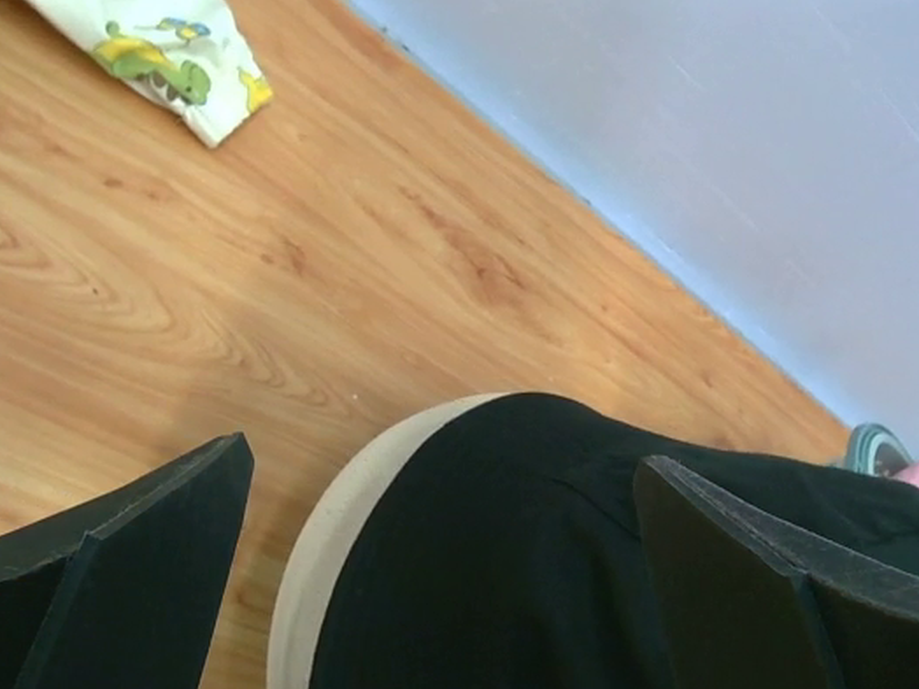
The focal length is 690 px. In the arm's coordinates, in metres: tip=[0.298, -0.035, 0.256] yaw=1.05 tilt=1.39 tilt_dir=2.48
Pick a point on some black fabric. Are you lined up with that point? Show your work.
Black fabric: pixel (493, 647)
Spot straight below the gripper: (140, 596)
Gap right in the picture: about 0.058 m
Gap up in the picture: about -0.030 m
Picture right, in the arm's axes = (cos(yaw), sin(yaw)) = (cos(1.05), sin(1.05)) = (0.498, 0.867)
Picture up, in the arm's axes = (-sin(yaw), cos(yaw)) = (-0.867, 0.498)
Move = gap right * picture right + gap up * picture up = 0.058 * (0.498, 0.867) + (-0.030) * (-0.867, 0.498) = (0.055, 0.035) m
Target = tip + move = (0.298, -0.035) + (0.055, 0.035) = (0.353, 0.000) m
Length of the move = sqrt(0.055^2 + 0.035^2) = 0.065 m
Lined up (within 0.02 m)? 0.065 >= 0.02, so no
